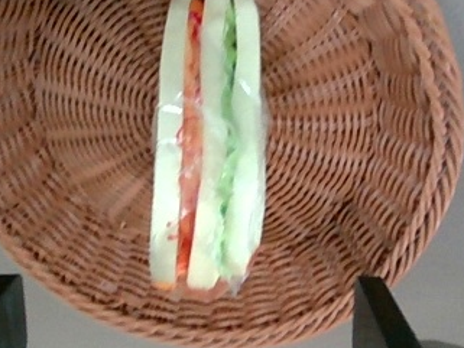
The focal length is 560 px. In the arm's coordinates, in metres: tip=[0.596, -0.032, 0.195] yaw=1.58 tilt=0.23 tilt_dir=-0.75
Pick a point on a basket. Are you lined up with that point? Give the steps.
Basket: pixel (45, 39)
Going straight down, the gripper lands at: (245, 138)
Offset right in the image ≈ -0.134 m
Offset up in the image ≈ 0.028 m
Image right, in the arm's axes = (cos(yaw), sin(yaw)) = (cos(1.58), sin(1.58)) = (-0.009, 1.000)
Image up, in the arm's axes = (-sin(yaw), cos(yaw)) = (-1.000, -0.009)
Move = offset right × image right + offset up × image up = -0.134 × (-0.009, 1.000) + 0.028 × (-1.000, -0.009) = (-0.027, -0.134) m
Target = tip + move = (0.596, -0.032) + (-0.027, -0.134) = (0.569, -0.166) m
Distance to move = √((-0.027)² + (-0.134)²) = 0.137 m
Lined up (within 0.02 m)? 0.137 ≥ 0.02, so no
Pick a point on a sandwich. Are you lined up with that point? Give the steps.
Sandwich: pixel (205, 162)
Going straight down, the gripper lands at: (245, 138)
Offset right in the image ≈ -0.016 m
Offset up in the image ≈ -0.008 m
Image right, in the arm's axes = (cos(yaw), sin(yaw)) = (cos(1.58), sin(1.58)) = (-0.009, 1.000)
Image up, in the arm's axes = (-sin(yaw), cos(yaw)) = (-1.000, -0.009)
Move = offset right × image right + offset up × image up = -0.016 × (-0.009, 1.000) + (-0.008) × (-1.000, -0.009) = (0.008, -0.016) m
Target = tip + move = (0.596, -0.032) + (0.008, -0.016) = (0.604, -0.048) m
Distance to move = √(0.008² + (-0.016)²) = 0.018 m
Lined up (within 0.02 m)? 0.018 < 0.02, so yes
